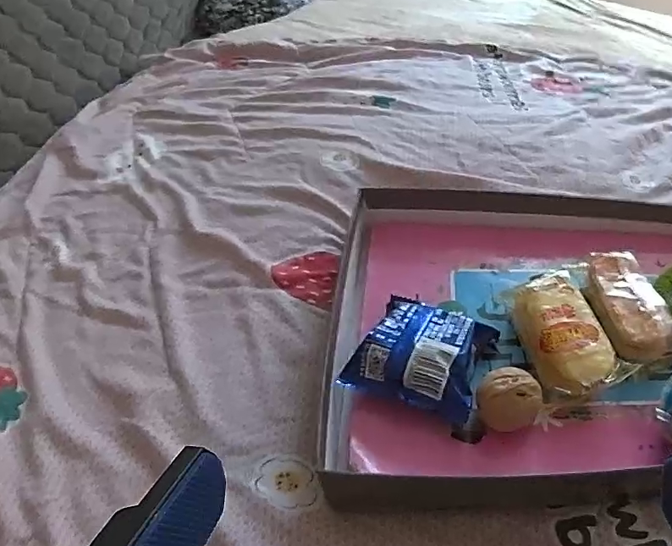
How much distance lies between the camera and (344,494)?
8.84 inches

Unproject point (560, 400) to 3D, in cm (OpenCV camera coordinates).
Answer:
(12.1, 7.0, 26.1)

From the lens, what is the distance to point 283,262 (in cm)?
37.5

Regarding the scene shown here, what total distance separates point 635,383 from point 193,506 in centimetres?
26.2

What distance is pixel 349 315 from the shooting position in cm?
31.6

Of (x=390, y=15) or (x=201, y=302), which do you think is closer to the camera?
(x=201, y=302)

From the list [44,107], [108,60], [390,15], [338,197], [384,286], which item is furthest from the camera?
[390,15]

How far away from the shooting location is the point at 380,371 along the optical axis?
26.8 centimetres

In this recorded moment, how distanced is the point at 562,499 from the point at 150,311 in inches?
11.05

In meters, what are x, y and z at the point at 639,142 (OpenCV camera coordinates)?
(0.311, -0.143, 0.471)

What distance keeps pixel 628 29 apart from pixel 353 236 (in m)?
1.07

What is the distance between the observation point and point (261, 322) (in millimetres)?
332

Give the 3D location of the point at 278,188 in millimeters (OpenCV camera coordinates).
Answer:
(-51, -72, 442)

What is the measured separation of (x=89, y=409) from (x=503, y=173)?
37.5 centimetres

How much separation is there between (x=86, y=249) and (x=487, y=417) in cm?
34.0

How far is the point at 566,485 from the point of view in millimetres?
205

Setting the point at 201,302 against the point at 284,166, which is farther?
the point at 284,166

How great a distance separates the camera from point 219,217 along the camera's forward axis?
16.57 inches

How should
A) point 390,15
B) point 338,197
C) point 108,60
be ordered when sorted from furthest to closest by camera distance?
1. point 390,15
2. point 108,60
3. point 338,197

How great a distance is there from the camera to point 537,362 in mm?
267

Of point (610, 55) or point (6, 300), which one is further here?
point (610, 55)

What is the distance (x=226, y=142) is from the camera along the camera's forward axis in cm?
51.8

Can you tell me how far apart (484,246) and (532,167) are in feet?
0.41
